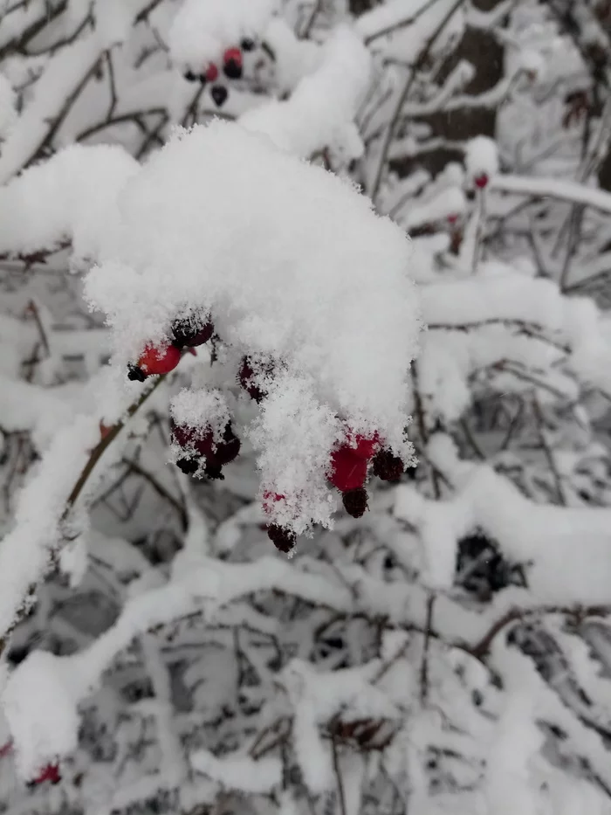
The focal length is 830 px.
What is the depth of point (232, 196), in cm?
20.7
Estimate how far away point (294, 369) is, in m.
0.198
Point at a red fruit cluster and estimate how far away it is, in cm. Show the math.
Pixel: (170, 351)
Edges: (128, 378), (210, 321)
Span in pixels = sqrt((210 - 128)^2 + (378 - 321)^2) = 100 px
True span ≈ 2.4 cm
Distance from the camera = focal length * true span / span in pixels = 830 * 2.4 / 100 = 19.9 cm
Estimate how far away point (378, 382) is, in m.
0.195
